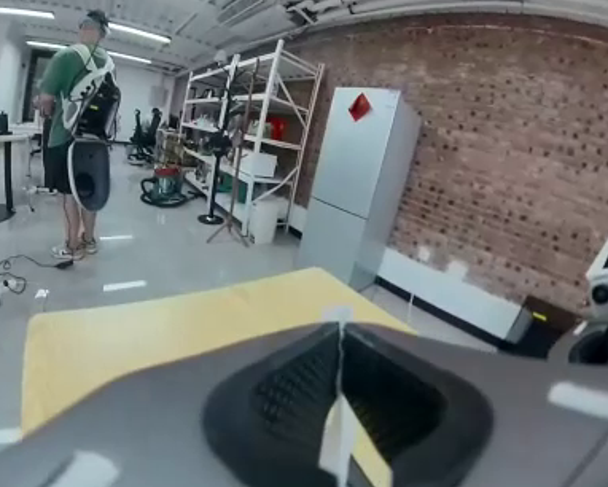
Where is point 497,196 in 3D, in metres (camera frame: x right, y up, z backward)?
(1.325, 0.284, -1.320)

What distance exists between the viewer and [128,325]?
330 mm

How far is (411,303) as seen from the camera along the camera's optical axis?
188.7 cm

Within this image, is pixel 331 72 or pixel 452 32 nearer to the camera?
pixel 452 32

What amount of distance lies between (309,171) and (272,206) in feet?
1.924

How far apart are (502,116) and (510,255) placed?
0.980 m

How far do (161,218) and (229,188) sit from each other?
0.950 m

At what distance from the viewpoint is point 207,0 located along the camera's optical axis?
85.29 inches

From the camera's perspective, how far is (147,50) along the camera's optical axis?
388.4 cm

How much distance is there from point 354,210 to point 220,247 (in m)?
1.271

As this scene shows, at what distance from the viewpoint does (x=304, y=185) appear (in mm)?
2576

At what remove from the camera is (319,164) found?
65.42 inches

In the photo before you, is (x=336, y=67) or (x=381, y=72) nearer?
(x=381, y=72)

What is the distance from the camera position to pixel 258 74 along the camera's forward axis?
93.20 inches

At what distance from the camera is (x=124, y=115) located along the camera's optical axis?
4365mm

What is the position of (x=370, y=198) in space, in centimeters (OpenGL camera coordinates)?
(41.1, 27.9, -143.4)

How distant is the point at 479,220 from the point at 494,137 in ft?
1.986

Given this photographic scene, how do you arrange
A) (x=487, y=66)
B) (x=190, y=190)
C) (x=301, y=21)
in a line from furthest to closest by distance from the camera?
1. (x=190, y=190)
2. (x=301, y=21)
3. (x=487, y=66)

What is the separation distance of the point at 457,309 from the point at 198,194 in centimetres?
335.1

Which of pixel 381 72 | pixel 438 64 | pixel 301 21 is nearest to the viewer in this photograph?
pixel 438 64

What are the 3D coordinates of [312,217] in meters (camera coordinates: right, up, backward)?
(0.064, 0.195, -1.787)

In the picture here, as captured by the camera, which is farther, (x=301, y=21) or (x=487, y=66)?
(x=301, y=21)

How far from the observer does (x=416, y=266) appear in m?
1.847
